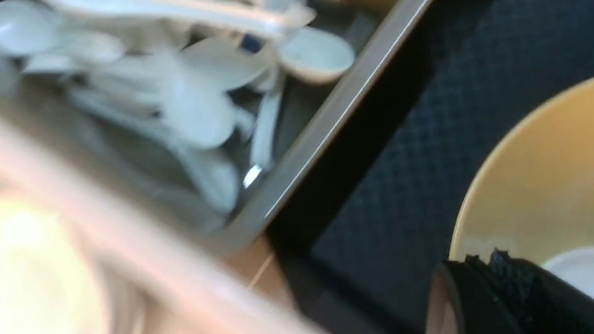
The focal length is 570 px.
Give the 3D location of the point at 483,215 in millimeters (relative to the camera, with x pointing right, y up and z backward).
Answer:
(92, -24, -289)

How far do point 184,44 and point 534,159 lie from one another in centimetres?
21.8

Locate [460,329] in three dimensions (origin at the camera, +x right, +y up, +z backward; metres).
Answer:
(0.027, -0.027, -0.097)

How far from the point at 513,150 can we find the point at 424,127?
93 millimetres

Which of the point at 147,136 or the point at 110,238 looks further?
the point at 147,136

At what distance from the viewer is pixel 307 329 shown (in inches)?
9.03

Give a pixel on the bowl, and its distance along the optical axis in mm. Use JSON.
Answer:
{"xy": [584, 166], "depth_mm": 317}

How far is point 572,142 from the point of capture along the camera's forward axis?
30.4 cm

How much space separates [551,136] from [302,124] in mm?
146

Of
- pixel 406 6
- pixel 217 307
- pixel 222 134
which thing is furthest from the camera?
pixel 222 134

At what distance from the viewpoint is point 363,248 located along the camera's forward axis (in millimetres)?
364

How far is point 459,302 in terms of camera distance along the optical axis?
0.102 m

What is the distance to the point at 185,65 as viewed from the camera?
36.3 centimetres

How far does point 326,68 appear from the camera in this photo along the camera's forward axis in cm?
33.7

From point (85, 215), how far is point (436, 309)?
17.5 centimetres

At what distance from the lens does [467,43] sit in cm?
37.9

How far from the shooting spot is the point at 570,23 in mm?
373

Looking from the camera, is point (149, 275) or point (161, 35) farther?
point (161, 35)
